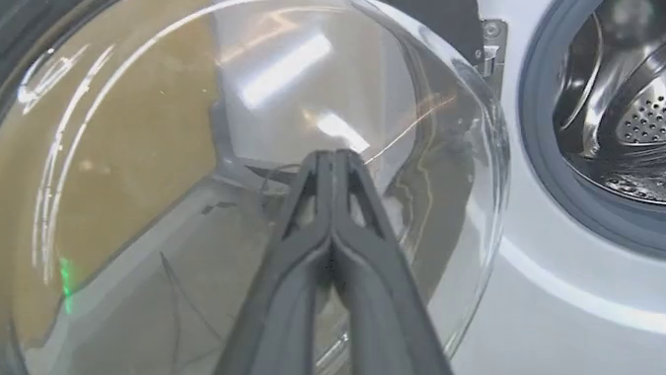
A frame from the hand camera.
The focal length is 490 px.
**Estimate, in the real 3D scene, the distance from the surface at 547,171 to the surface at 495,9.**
Approximately 16.7 cm.

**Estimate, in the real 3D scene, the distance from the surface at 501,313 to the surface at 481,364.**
Approximately 9.0 cm.

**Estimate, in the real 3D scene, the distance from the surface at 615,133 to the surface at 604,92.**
Approximately 7.2 cm.

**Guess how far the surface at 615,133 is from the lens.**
Approximately 75.9 cm.

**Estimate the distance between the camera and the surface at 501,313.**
Approximately 54.9 cm.

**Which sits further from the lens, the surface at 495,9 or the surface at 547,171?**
The surface at 547,171.

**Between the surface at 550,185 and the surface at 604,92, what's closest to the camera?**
The surface at 550,185.

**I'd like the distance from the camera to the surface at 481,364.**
Approximately 60.1 cm.

